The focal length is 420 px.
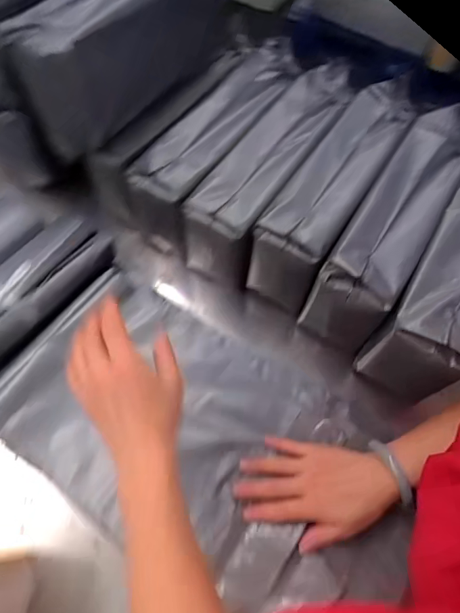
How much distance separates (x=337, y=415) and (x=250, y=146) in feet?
1.165

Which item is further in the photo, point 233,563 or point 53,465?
point 53,465

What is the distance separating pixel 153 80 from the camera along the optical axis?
2.580ft

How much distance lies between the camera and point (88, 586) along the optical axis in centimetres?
48.2

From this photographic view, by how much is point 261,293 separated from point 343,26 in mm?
2421

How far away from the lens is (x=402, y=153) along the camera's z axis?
556mm

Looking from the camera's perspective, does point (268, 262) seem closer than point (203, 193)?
No

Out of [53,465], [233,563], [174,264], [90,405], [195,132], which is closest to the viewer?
[90,405]

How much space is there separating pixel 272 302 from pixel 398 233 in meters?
0.191

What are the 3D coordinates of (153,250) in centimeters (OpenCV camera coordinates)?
(-11.4, -8.4, 62.9)

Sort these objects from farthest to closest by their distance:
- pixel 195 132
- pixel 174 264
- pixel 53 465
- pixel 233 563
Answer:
pixel 174 264, pixel 195 132, pixel 53 465, pixel 233 563

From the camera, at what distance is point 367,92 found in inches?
23.86

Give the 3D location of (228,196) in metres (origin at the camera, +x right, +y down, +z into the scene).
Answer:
(-0.002, -0.130, 0.503)

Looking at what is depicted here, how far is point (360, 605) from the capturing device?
260 millimetres

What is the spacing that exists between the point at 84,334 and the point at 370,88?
0.524 m

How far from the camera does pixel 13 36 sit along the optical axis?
17.19 inches

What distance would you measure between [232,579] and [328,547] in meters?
0.103

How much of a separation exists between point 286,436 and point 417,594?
10.29 inches

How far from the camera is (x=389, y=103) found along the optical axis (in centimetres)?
59.1

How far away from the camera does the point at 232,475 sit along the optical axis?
1.531 feet

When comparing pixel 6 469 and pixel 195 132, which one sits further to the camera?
pixel 195 132

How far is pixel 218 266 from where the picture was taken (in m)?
0.595

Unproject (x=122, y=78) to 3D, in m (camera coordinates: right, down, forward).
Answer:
(-0.190, -0.402, 0.747)
